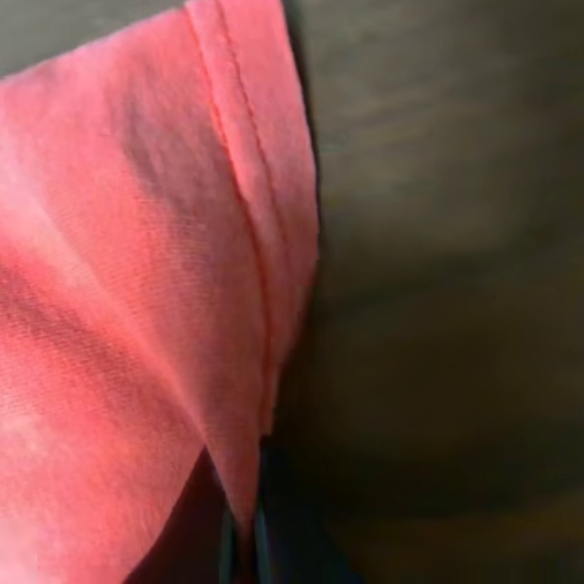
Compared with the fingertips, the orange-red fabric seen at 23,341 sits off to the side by 4.5 cm to the left.
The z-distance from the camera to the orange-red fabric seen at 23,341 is 10.9 cm.
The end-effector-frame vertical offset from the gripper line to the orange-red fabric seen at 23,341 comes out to 1.6 cm up.
